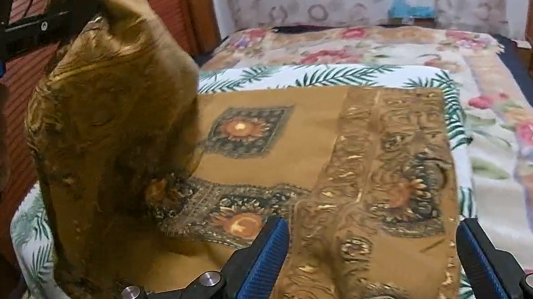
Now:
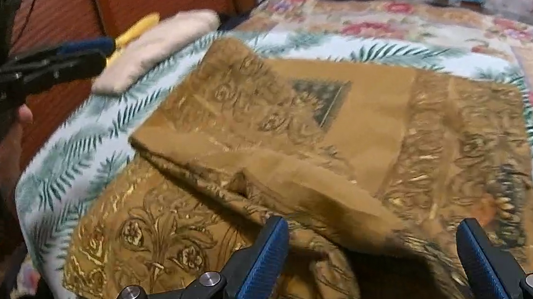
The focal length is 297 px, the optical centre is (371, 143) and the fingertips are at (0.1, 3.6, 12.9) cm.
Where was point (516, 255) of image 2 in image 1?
[431, 226]
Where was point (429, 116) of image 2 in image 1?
[357, 123]
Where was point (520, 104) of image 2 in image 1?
[440, 102]
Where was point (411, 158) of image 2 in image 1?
[340, 160]
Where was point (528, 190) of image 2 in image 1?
[444, 172]
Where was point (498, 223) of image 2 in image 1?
[414, 201]
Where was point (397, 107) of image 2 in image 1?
[331, 120]
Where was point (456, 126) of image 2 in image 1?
[379, 128]
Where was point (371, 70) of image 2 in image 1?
[311, 92]
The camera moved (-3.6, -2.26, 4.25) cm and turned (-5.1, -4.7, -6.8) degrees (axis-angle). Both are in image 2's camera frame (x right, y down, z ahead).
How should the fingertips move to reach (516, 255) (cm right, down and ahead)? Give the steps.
In image 1: (431, 226)
Lens distortion: too large to triangulate
Depth ≈ 15.5 cm
Right of the camera ≈ 8.8 cm
Down from the camera ≈ 6.8 cm
From the fingertips = (right, down, depth) − fingertips = (8.8, 6.8, 15.5) − (0.1, 3.6, 12.9) = (8.7, 3.2, 2.6) cm
Between the fingers? no
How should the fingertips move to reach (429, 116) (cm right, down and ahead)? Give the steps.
In image 1: (357, 123)
Lens distortion: small
With the camera's turn undone = (357, 123) rotated by (5.1, 4.7, 6.8) degrees = (385, 96)
Parallax in x = 385 − 429 = -44 px
Pixels from centre = 385 − 371 = 14 px
Depth = (focal length × move right − pixels from centre × move ahead) / parallax = (297 × (-3.6) − 14 × 4.25) / (-44) = (-1069.2 − 59.5) / (-44) = -1128.7 / (-44) = 25.7 cm
Right of the camera = (x − centre x) × depth / focal length = (429 − 371) × 25.7 / 297 = 5.0 cm
Down from the camera = (y − centre y) × depth / focal length = (116 − 143) × 25.7 / 297 = -2.3 cm
From the fingertips = (right, down, depth) − fingertips = (5.0, -2.3, 25.7) − (0.1, 3.6, 12.9) = (4.9, -5.9, 12.8) cm
Between the fingers? no
